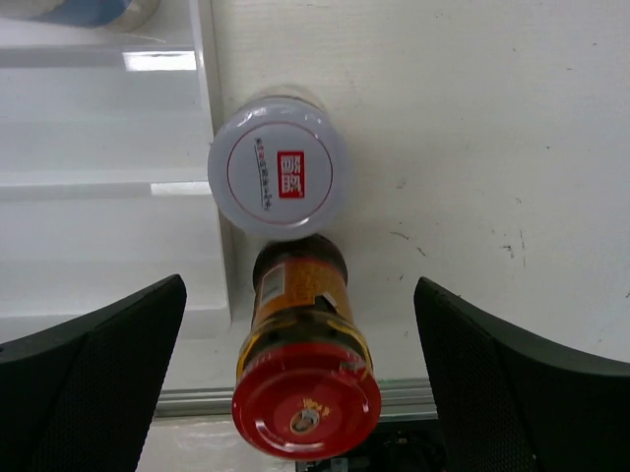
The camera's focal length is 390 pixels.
Is the grey-lidded jar seen at (281, 172) out past 400 mm from the camera? Yes or no?
No
Which is the far one, the point at (308, 20) or the point at (300, 307)?
The point at (308, 20)
am i right that the point at (42, 412) is further from camera than the point at (452, 321)
Yes or no?
No
Please give distance of the grey-lidded jar seen at (281, 172) from the point at (42, 412). Give it in millimetres.
114 mm
Determine whether the point at (338, 198) is positioned farther from the camera than the point at (398, 79). Yes or no?
No
